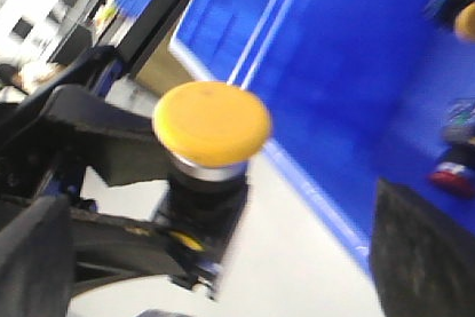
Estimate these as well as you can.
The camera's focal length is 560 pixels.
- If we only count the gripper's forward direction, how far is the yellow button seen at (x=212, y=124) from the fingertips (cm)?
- 6.5 centimeters
